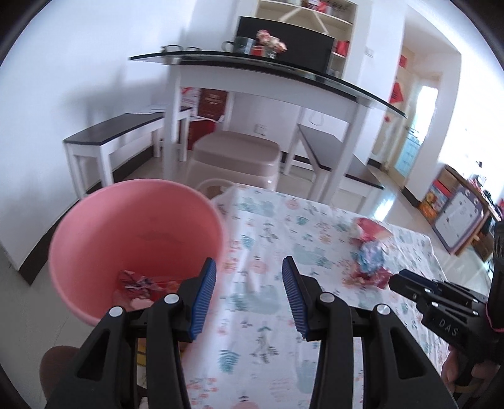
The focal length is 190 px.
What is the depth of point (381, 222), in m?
0.35
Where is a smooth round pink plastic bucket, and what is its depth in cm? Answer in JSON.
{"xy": [151, 227], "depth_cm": 30.6}
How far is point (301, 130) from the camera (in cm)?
118.9
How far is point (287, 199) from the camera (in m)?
0.35
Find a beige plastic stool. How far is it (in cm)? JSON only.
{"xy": [238, 158], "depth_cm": 52.7}
